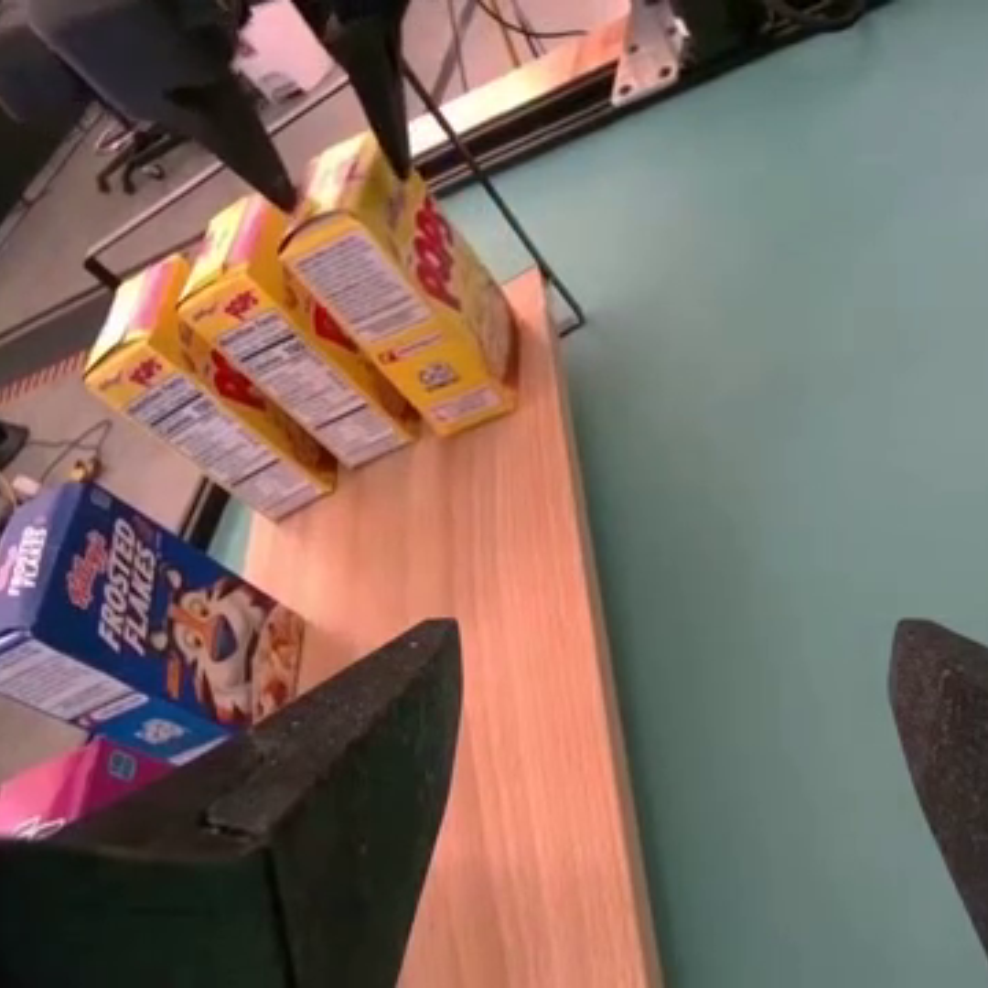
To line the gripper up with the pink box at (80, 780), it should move 5.7 inches left and 3.6 inches down.
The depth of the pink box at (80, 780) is 9.0 inches.
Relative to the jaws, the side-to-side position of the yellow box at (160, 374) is 8.2 inches left.
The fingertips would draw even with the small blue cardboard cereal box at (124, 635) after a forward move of 7.4 inches.
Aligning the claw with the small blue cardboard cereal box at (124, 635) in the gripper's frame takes 7.2 inches left and 3.9 inches down.
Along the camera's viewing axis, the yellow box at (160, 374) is 15.6 inches out.
